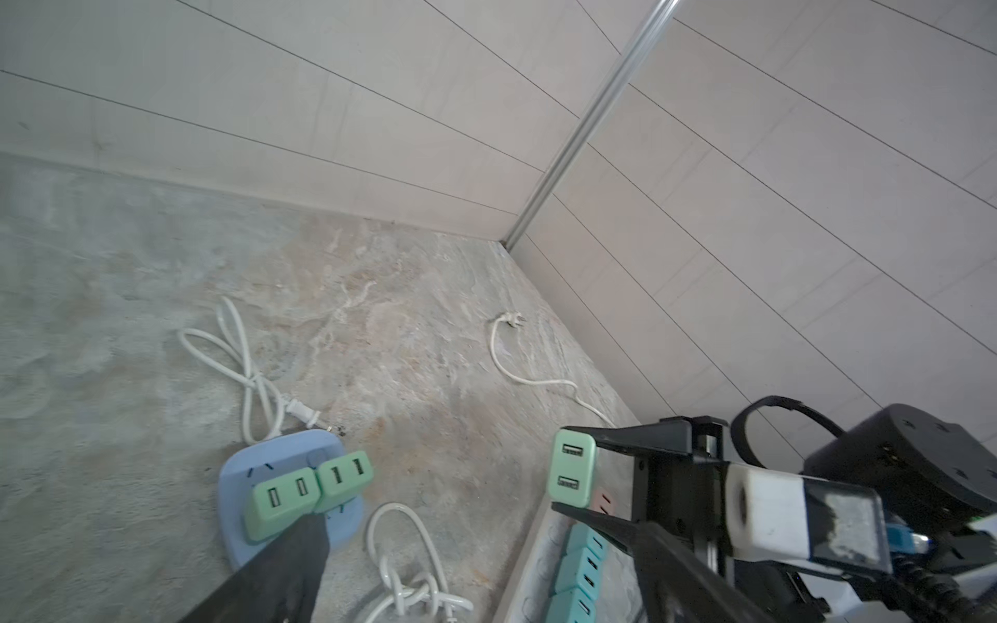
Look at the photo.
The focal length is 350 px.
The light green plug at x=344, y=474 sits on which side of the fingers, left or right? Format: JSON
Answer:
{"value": "left"}
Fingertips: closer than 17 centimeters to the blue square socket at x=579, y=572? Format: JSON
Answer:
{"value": false}
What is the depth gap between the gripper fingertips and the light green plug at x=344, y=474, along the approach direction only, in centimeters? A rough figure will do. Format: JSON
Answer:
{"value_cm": 13}
